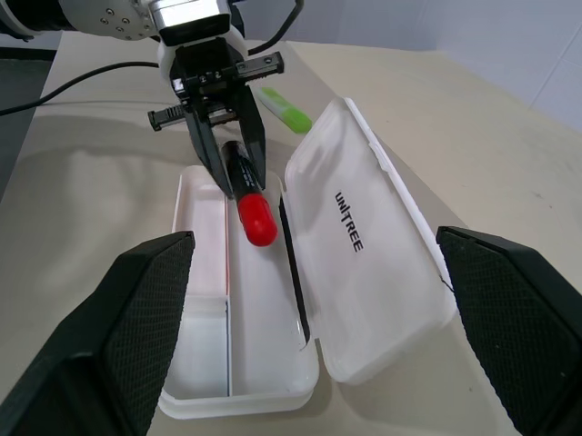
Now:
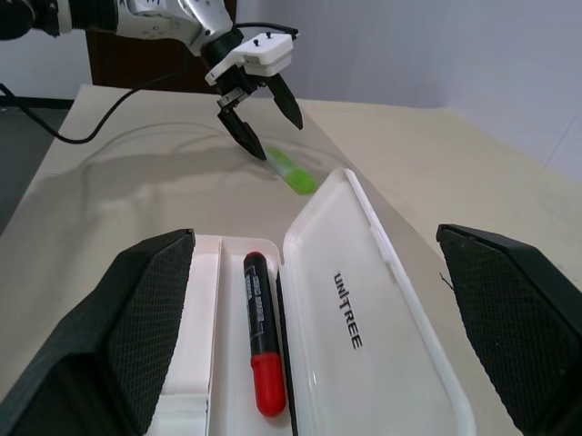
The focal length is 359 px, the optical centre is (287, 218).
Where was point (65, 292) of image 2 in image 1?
[83, 218]
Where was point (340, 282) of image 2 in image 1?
[341, 199]
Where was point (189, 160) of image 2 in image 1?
hidden
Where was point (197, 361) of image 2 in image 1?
[213, 272]
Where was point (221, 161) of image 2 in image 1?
hidden
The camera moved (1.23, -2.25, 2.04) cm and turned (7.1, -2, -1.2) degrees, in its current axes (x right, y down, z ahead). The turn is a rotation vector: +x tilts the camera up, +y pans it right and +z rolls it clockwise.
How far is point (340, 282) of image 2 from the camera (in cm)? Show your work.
Match in image 1: (341, 199)
Lens distortion: small
Without the rotation = (341, 199) rotated by (-7.1, 2, 1.2) degrees = (354, 245)
Disparity in y = 245 - 282 = -37 px
Pixels from centre = 245 - 218 = 27 px
Depth = (focal length * move down - pixels from centre * move ahead) / disparity = (359 * (-2.25) - 27 * 2.04) / (-37) = (-807.75 - 55.08) / (-37) = -862.83 / (-37) = 23.3 cm
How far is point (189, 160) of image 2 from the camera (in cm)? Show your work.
Match in image 1: hidden, so can't triangulate
Depth by eye: about 44.7 cm
